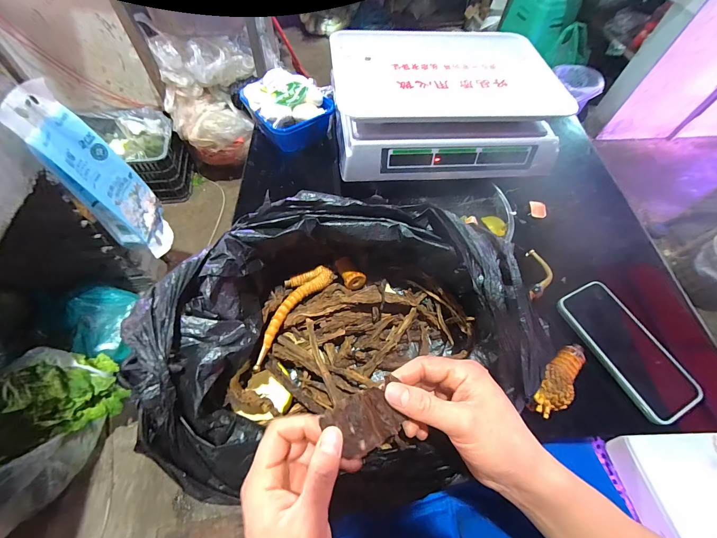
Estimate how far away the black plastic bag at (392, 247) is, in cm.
30.9
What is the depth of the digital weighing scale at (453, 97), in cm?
51.8
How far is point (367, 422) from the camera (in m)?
0.247
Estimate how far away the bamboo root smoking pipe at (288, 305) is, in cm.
35.2
